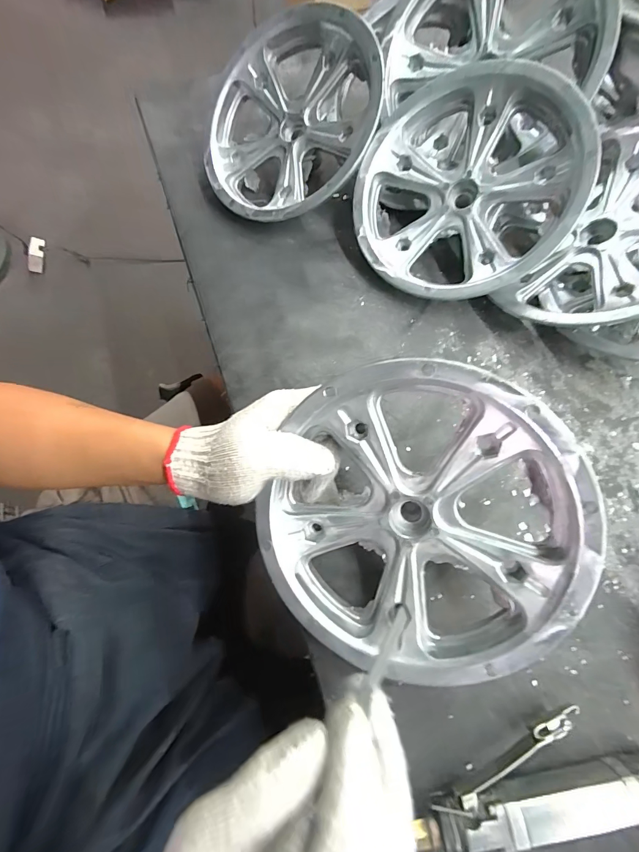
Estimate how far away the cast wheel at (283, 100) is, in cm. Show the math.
Endpoints: (294, 8), (293, 217)
True span ≈ 22.6 cm
Apparent span = √((294 - 293)² + (217 - 8)²) = 209 px
Focal length ≈ 370 px
Distance = focal length × true span / apparent span = 370 × 22.6 / 209 = 40.0 cm
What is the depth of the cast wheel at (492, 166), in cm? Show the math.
Endpoints: (355, 180), (595, 180)
True span ≈ 23.5 cm
Apparent span = 595 - 355 = 240 px
Distance = focal length × true span / apparent span = 370 × 23.5 / 240 = 36.2 cm
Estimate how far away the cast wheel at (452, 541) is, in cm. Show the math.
Endpoints: (256, 521), (606, 521)
True span ≈ 24.4 cm
Apparent span = 606 - 256 = 350 px
Distance = focal length × true span / apparent span = 370 × 24.4 / 350 = 25.8 cm
